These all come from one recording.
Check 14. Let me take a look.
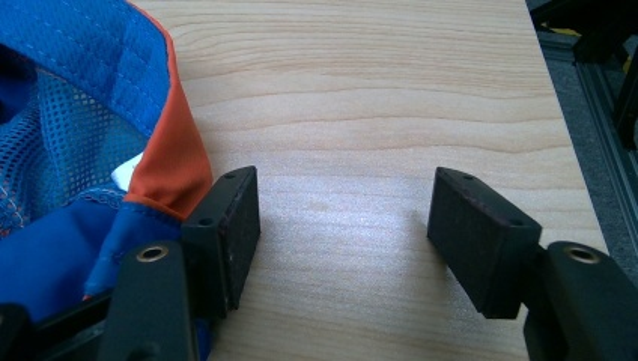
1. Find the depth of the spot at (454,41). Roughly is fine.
The spot at (454,41) sits about 154 mm away.
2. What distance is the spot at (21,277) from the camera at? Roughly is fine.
82 mm or so.
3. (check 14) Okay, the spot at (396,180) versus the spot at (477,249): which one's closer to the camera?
The spot at (477,249), it seems.
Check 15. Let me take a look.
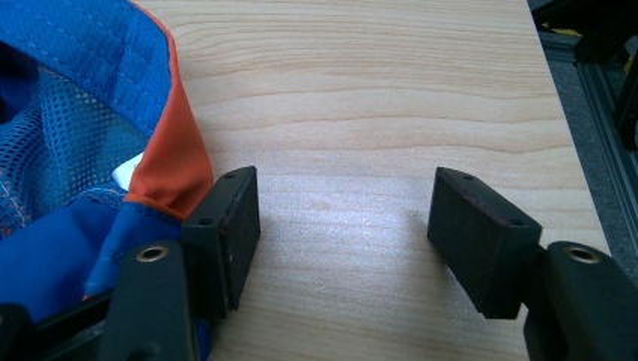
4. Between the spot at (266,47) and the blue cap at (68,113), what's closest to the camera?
The blue cap at (68,113), by the look of it.
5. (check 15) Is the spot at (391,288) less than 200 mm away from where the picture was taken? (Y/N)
Y.
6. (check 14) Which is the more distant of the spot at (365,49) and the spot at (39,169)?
That would be the spot at (365,49).
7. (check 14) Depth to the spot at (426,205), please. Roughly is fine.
The depth is 113 mm.
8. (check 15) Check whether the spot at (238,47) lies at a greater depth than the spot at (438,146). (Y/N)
Y.
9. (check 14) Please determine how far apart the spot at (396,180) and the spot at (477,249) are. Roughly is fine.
Straight line: 49 mm.
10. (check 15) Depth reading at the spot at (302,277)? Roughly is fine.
Looks like 101 mm.
